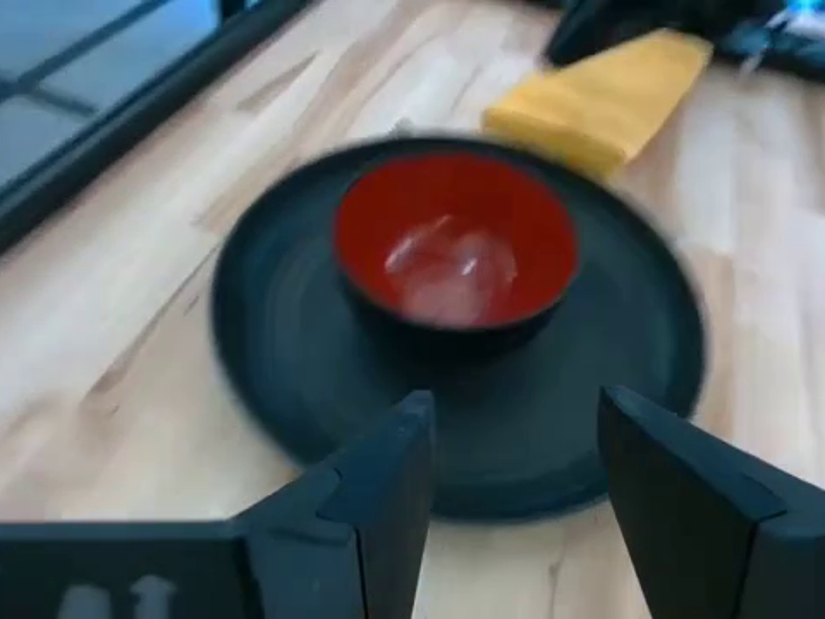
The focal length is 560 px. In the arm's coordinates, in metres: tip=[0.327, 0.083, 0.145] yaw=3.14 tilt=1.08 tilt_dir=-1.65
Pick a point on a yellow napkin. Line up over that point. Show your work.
Yellow napkin: pixel (585, 112)
Where the gripper would land: (439, 611)
Error right in the picture ≈ 0.103 m
Error up in the picture ≈ 0.351 m
Picture right, in the arm's axes = (cos(yaw), sin(yaw)) = (cos(3.14), sin(3.14)) = (-1.000, 0.002)
Picture up, in the arm's axes = (-sin(yaw), cos(yaw)) = (-0.002, -1.000)
Move = error right × picture right + error up × picture up = 0.103 × (-1.000, 0.002) + 0.351 × (-0.002, -1.000) = (-0.104, -0.351) m
New position = tip + move = (0.327, 0.083) + (-0.104, -0.351) = (0.223, -0.268) m
Distance to move = √((-0.104)² + (-0.351)²) = 0.366 m
Lined up before moving (within 0.02 m)? 0.366 ≥ 0.02, so no
